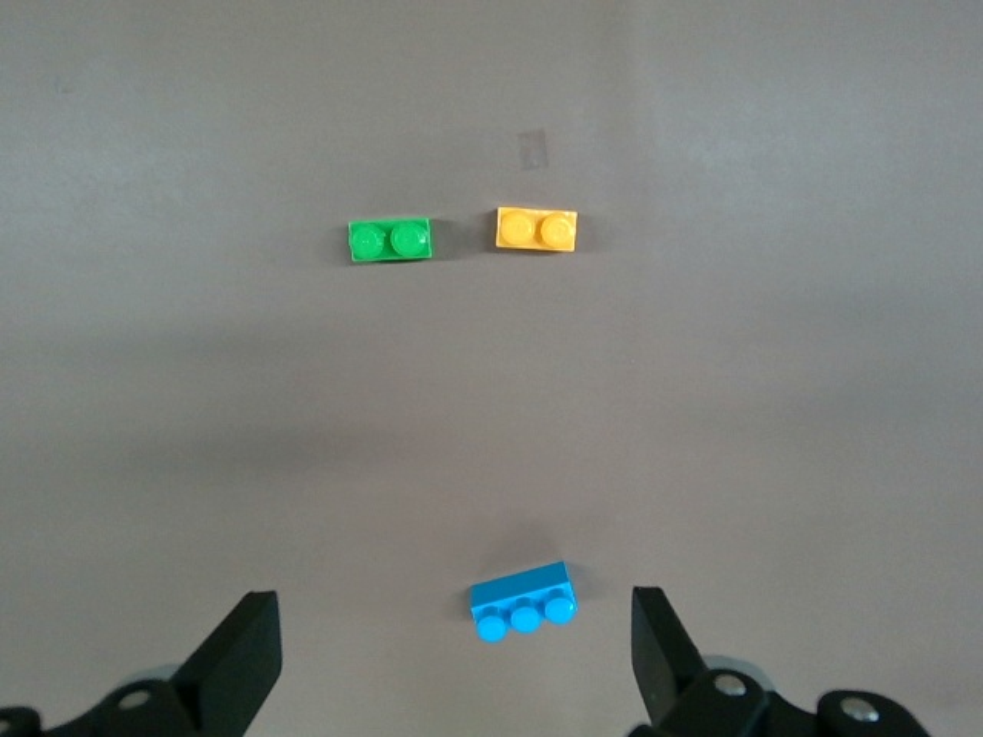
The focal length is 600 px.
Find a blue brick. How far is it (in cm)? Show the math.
Position in the image: (522, 602)
Endpoints: (472, 616), (575, 589)
Apparent size = √((575 − 472)² + (616 − 589)²) = 106 px
True size ≈ 9.6 cm
Depth = focal length × true size ÷ apparent size = 600 × 9.6 ÷ 106 = 54.3 cm
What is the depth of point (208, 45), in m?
0.461
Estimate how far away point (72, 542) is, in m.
0.547
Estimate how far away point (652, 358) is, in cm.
53.2
